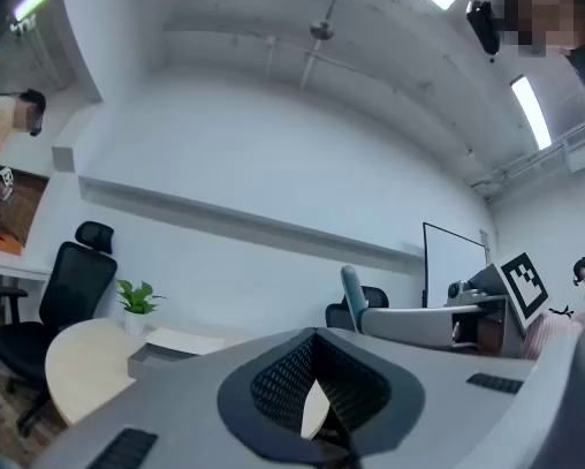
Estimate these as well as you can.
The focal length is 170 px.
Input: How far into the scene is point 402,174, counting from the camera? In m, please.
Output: 1.67 m
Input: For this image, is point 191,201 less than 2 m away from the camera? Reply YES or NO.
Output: YES
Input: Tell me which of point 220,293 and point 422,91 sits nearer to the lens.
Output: point 220,293
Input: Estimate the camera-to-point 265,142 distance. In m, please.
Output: 1.34 m
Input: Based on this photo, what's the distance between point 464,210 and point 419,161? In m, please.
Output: 1.12 m
